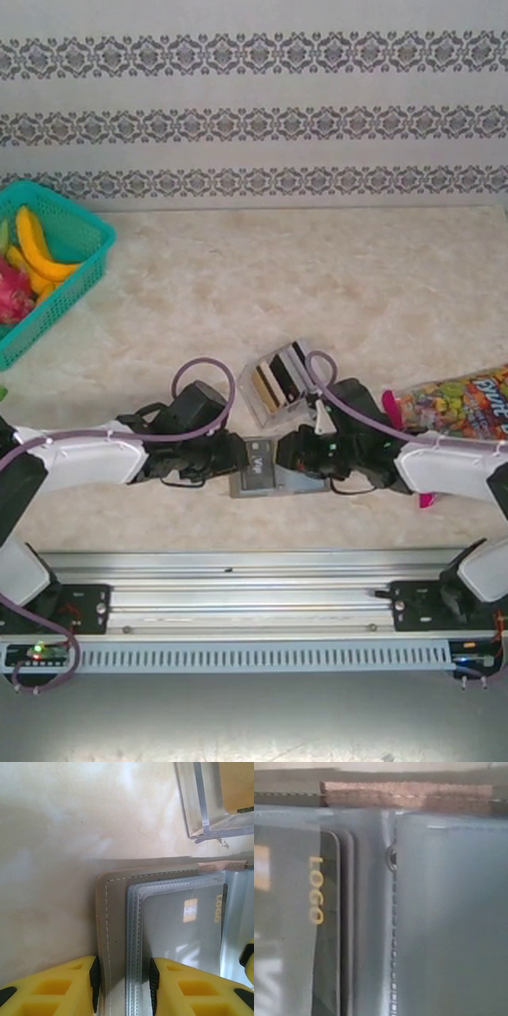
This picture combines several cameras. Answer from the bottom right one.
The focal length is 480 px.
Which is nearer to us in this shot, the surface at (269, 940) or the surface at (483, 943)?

surface at (483, 943)

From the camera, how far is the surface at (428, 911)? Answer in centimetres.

9.7

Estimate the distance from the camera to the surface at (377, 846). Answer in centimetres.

10.3

